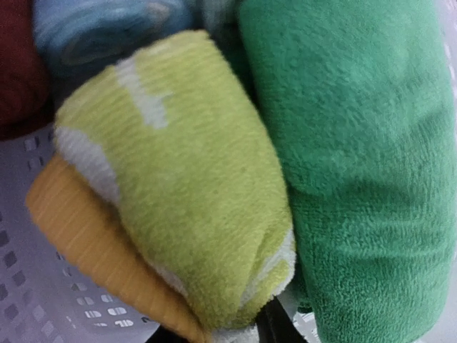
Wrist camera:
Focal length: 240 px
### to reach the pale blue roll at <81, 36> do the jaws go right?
no

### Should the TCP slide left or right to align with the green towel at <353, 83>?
right

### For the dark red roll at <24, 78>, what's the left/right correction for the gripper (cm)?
left by 5.8 cm

